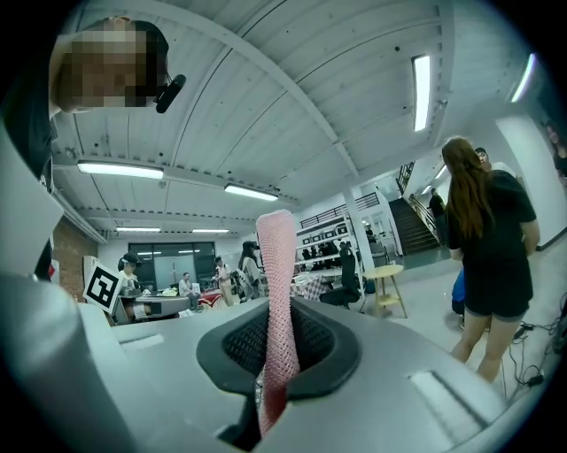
Q1. What depth would a depth sensor at the camera report for the surface at (297, 149) (meters)? Round it. Answer in a sentence.
A1. In this image, the depth of the surface at (297, 149) is roughly 2.0 m.

Q2. Is the surface at (311, 265) nearer the camera than the surface at (259, 132), or is it the reverse? Answer in a sentence.
A2. Of the surface at (311, 265) and the surface at (259, 132), the one in front from the camera's view is the surface at (259, 132).

Q3. How much distance separates the camera from the surface at (329, 227) (meters)? Round it. Answer in a sentence.
A3. The z-distance from the camera to the surface at (329, 227) is 3.2 m.

Q4. Find out if the surface at (260, 157) is farther than 5 m from the camera
Return a boolean.
A4. false

Q5. For this image, determine the depth of the surface at (380, 166). In meters, please. Round it. Answer in a sentence.
A5. From the viewpoint of this photo, the surface at (380, 166) is 2.6 m away.

